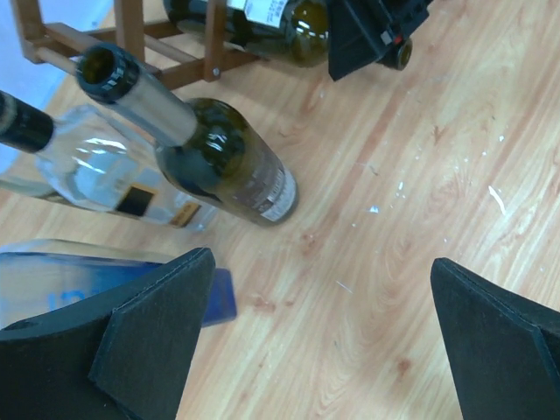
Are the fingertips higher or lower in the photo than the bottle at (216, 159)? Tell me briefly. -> In the photo, the fingertips appear lower than the bottle at (216, 159).
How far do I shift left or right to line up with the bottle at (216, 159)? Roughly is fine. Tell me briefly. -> Should be 8 cm left.
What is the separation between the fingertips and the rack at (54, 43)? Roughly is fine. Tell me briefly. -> 36 cm away.
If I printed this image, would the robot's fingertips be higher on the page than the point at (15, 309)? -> Yes.
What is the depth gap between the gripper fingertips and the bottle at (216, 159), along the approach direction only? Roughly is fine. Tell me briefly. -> 12 cm or so.
